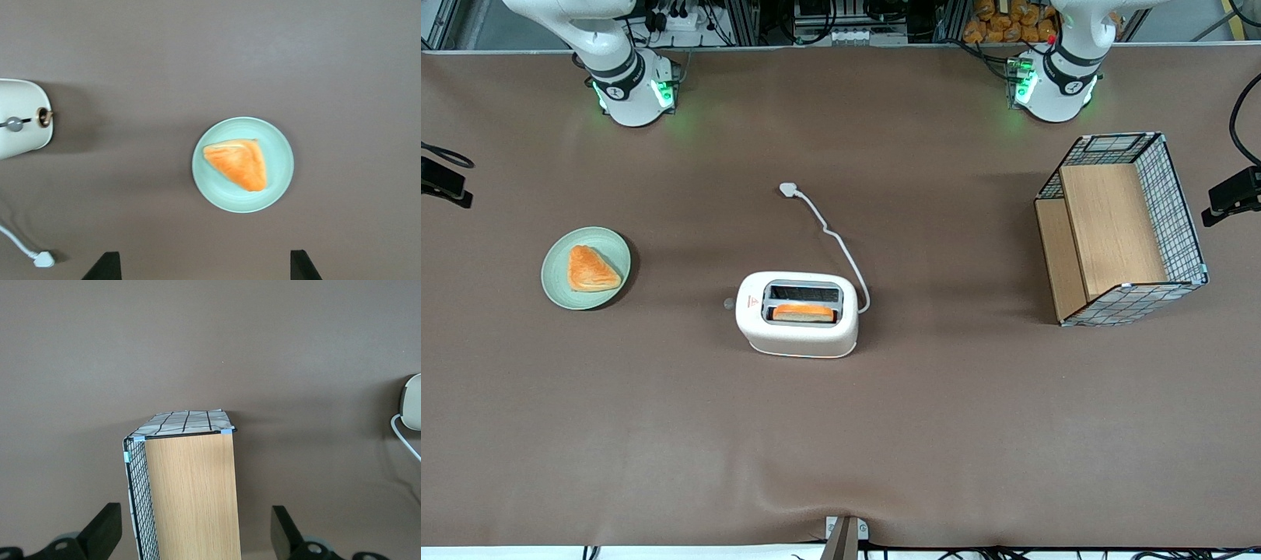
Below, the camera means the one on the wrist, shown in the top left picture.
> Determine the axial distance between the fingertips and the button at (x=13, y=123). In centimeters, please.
Approx. 30.2 cm
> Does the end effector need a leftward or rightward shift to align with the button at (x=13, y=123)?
Left
